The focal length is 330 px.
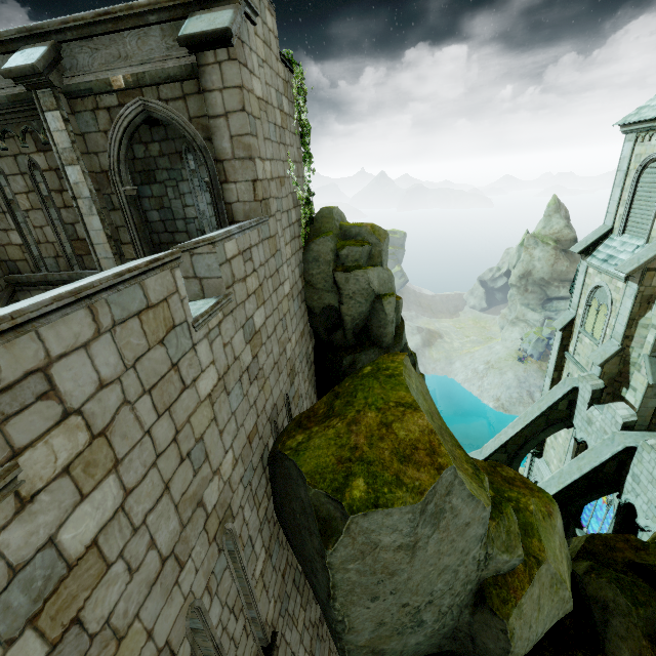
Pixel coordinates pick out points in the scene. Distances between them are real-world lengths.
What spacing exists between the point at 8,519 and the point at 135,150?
10.6m

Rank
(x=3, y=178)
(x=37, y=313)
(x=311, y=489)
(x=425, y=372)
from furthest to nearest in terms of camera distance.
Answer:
(x=425, y=372) > (x=3, y=178) > (x=311, y=489) > (x=37, y=313)

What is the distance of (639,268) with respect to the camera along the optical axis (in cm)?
1444

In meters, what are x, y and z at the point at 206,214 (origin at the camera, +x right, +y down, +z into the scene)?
(-3.75, -3.49, 10.12)

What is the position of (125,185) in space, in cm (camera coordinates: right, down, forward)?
(-422, -298, 684)

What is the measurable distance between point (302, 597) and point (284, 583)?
1.22 meters

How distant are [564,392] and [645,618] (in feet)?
40.6

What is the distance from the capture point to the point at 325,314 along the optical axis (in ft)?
31.7

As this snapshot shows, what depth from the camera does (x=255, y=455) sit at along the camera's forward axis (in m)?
5.79

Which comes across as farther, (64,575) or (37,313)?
(64,575)

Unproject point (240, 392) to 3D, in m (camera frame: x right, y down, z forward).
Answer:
(-1.40, 1.02, 5.24)

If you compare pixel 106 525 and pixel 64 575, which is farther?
pixel 106 525

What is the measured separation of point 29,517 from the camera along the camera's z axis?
2125mm

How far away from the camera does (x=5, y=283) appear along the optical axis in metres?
8.36

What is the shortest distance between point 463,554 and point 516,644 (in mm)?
2355

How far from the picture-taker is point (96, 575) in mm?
2604

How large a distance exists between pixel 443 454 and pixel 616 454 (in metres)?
14.3

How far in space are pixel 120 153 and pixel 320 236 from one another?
4816mm

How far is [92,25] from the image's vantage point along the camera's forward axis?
5.70 m

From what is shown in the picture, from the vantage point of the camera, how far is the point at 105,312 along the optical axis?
272 centimetres

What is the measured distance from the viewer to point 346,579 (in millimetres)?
4734

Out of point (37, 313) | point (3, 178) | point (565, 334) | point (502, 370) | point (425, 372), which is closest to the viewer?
point (37, 313)
